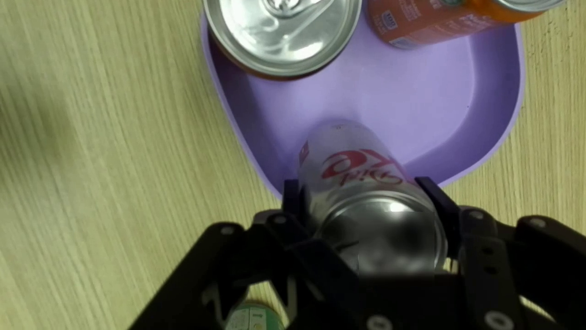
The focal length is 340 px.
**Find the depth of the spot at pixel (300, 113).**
roughly 232 mm

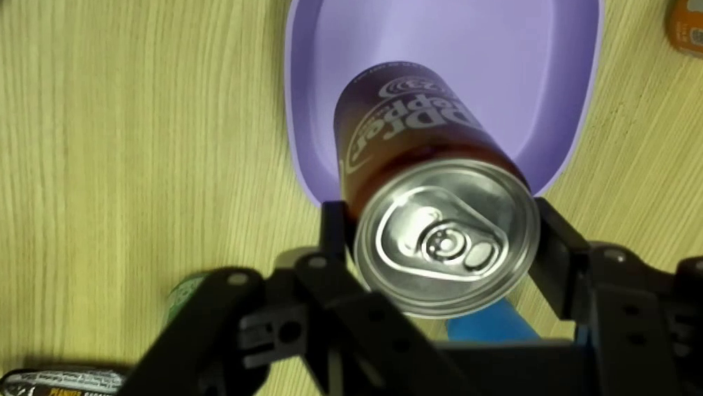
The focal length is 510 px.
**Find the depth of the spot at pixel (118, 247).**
roughly 336 mm

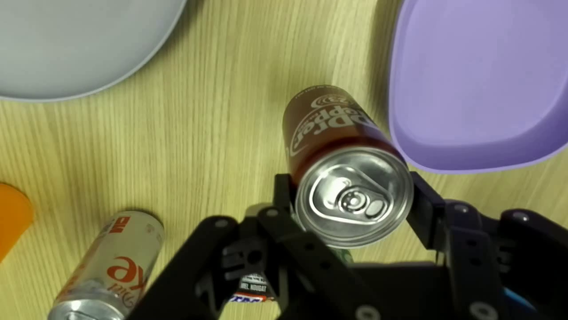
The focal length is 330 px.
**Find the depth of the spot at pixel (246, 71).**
roughly 267 mm

